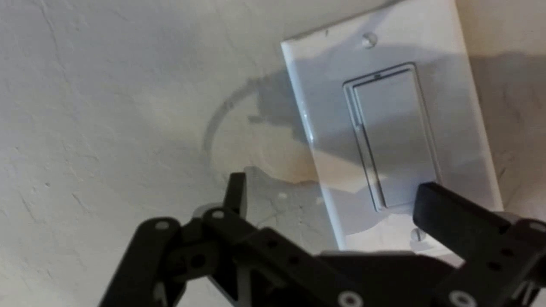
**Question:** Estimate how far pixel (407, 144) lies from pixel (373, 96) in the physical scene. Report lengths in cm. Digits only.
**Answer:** 2.7

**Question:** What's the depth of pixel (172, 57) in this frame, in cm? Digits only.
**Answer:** 17.0

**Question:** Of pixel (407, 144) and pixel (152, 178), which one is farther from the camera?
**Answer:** pixel (152, 178)

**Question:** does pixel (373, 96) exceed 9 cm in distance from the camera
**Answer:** yes

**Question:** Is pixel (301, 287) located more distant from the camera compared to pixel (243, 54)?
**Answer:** no

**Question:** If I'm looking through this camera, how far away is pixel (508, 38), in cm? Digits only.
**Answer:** 13.9

